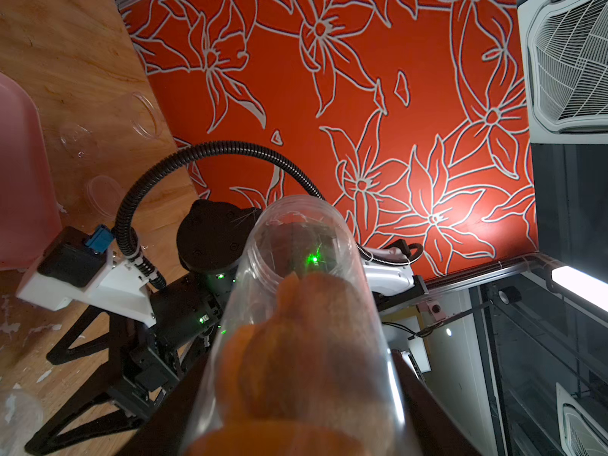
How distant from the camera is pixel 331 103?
711 mm

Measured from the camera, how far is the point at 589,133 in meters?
1.678

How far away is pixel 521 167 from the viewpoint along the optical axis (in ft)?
2.482

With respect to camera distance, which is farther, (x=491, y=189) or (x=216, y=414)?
(x=491, y=189)

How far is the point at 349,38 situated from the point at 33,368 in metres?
0.826

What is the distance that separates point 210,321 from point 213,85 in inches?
26.27

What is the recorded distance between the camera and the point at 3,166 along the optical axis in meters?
0.267

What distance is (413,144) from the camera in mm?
741

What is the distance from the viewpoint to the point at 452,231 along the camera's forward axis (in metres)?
0.822

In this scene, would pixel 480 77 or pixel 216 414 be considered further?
pixel 480 77

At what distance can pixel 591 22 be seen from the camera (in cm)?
145.5

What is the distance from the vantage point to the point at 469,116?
0.715 metres

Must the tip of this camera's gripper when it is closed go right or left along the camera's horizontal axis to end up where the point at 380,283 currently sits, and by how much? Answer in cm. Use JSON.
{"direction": "right", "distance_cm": 12.6}

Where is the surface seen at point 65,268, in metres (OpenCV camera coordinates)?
(-0.179, 0.028, 0.185)

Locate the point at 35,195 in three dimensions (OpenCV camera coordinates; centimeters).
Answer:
(-32.0, -3.6, 29.0)

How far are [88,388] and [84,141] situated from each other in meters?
0.351

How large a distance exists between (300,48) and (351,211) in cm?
45.3

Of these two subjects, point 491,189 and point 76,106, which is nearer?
point 76,106

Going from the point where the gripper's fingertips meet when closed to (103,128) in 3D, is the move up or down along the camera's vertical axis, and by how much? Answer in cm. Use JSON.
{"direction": "up", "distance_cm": 21.2}

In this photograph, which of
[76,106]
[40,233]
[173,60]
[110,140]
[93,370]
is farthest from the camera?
[173,60]

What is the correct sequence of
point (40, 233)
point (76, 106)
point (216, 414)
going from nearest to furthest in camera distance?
point (216, 414), point (40, 233), point (76, 106)

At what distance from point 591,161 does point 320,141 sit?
276.3 centimetres

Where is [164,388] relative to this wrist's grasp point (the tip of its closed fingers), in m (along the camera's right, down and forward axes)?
(-0.126, 0.091, 0.138)

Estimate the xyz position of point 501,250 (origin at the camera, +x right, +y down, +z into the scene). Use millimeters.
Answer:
(630, 67, 841)

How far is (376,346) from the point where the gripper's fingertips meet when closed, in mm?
37

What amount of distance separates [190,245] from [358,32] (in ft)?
2.287

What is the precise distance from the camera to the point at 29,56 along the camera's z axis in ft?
1.091
